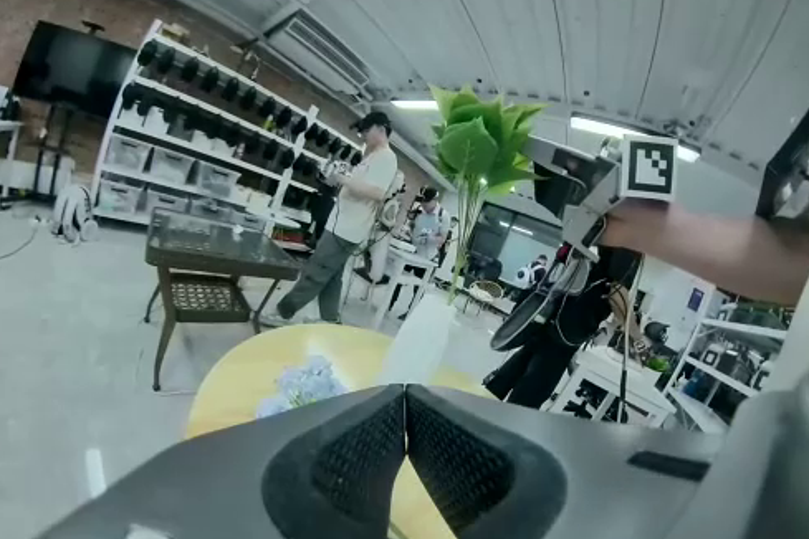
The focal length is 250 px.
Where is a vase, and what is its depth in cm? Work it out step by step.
Position in the image: (421, 338)
Edges: (398, 331), (443, 350)
Apparent size = √((443 - 398)² + (350 - 331)²) = 49 px
Physical size ≈ 6.6 cm
Distance = focal length × physical size / apparent size = 250 × 6.6 / 49 = 33.7 cm
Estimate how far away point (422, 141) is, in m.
4.92
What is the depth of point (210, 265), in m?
0.79
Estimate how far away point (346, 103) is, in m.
3.51
